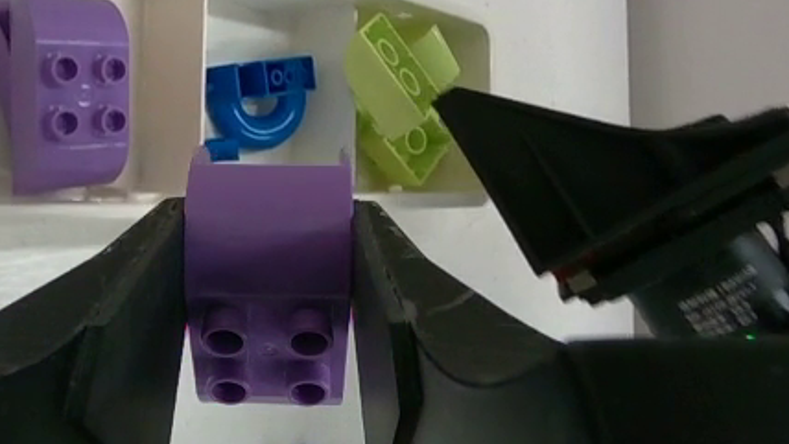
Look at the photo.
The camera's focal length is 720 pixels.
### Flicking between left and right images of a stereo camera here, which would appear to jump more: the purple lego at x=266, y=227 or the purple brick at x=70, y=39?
the purple lego

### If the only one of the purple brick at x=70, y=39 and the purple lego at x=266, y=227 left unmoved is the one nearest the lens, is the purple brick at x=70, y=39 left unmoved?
no

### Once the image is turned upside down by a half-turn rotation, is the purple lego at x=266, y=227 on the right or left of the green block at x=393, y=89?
right

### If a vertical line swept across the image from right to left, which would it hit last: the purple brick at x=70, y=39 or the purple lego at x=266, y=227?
the purple brick

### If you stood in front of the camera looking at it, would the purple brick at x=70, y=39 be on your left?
no

